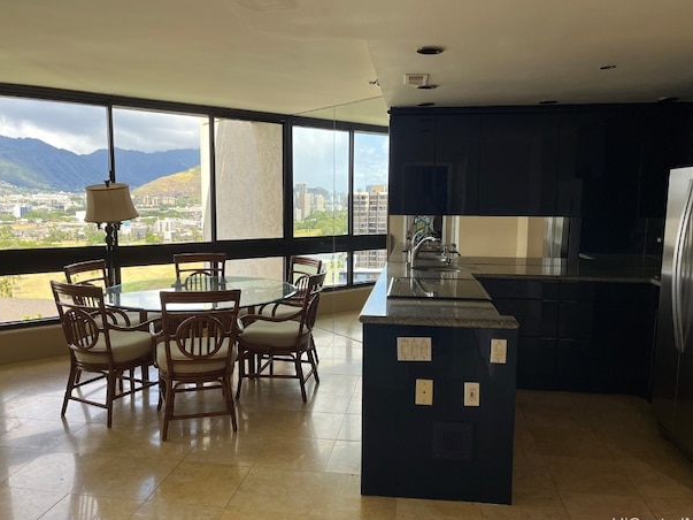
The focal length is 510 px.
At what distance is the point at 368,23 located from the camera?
2277 millimetres

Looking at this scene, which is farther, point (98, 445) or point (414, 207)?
point (414, 207)

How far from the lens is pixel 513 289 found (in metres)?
3.93

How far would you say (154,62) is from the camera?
369 centimetres

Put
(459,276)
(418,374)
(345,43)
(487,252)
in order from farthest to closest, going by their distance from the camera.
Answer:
(487,252) > (459,276) > (345,43) > (418,374)

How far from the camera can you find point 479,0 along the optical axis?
197 cm

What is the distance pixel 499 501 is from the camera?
99.8 inches

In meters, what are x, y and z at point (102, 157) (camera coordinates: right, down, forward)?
(-2.40, -1.01, 5.07)

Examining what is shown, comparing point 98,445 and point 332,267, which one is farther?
point 332,267

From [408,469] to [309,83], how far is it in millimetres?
3164

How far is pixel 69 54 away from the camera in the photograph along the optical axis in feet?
11.6

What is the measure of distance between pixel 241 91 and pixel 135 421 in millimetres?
2967

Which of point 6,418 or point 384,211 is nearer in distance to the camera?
point 6,418

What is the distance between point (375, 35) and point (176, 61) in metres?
1.85

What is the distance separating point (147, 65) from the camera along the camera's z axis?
3.77 meters

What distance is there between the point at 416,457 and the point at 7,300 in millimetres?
4113

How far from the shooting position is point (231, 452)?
306 cm

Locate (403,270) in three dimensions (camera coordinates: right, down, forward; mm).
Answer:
(440, 83, 3925)

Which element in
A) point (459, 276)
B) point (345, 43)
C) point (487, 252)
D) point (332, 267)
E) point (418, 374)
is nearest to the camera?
point (418, 374)

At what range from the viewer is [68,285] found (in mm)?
3380

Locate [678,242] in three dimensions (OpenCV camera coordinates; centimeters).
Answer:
(188, -10, 288)

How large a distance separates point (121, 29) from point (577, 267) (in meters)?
3.68

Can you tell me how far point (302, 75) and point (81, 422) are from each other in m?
2.98
